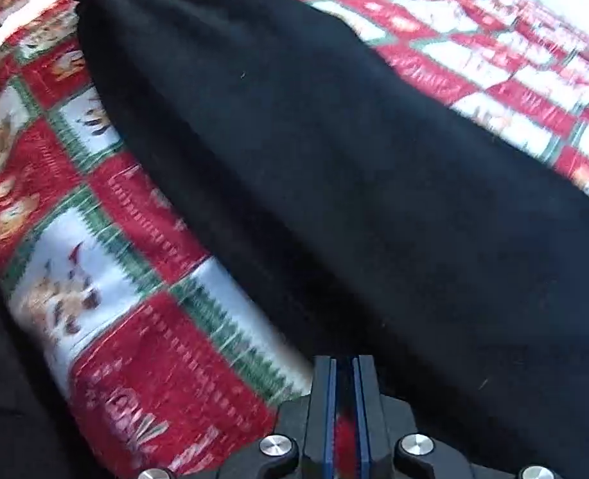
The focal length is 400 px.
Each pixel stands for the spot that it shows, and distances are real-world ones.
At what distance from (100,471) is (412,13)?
492 millimetres

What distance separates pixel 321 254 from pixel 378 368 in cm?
4.8

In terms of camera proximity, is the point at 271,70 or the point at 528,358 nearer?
the point at 528,358

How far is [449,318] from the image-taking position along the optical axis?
5.30 inches

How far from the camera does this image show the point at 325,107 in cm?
19.5

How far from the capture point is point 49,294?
15.8 centimetres

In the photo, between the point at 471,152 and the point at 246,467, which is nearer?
the point at 246,467

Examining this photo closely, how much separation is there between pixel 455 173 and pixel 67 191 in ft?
0.645

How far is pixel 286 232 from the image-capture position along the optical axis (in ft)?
0.512

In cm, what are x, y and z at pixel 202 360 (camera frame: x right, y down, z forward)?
(-3.5, 4.4, 13.9)

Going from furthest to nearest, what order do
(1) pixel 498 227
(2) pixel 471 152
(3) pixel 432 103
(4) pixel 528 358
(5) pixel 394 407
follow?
1. (3) pixel 432 103
2. (2) pixel 471 152
3. (1) pixel 498 227
4. (4) pixel 528 358
5. (5) pixel 394 407

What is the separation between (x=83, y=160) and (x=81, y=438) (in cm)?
14.2

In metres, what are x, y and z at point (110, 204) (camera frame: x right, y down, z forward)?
(-0.090, -0.018, 0.177)

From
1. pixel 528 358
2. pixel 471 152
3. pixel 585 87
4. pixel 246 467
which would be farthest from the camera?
pixel 585 87

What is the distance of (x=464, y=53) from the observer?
1.137 feet

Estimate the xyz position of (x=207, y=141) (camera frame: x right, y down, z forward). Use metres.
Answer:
(-0.042, -0.047, 0.184)

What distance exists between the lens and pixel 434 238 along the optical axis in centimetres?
15.3

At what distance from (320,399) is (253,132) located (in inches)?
5.26

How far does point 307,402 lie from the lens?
0.094 meters

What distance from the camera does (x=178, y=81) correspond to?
8.10 inches

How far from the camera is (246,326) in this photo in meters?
0.146

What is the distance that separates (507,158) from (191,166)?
16.3 cm

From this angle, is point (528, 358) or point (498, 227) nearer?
point (528, 358)
